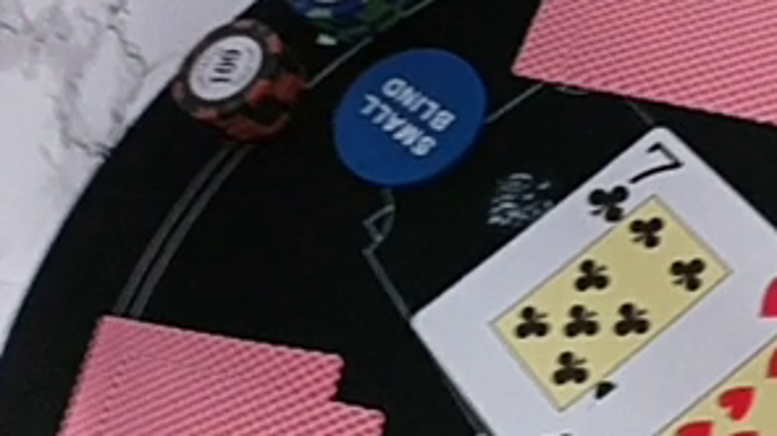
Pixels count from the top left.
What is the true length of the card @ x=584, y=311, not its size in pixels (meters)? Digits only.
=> 0.088
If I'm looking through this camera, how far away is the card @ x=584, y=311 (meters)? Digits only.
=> 0.230
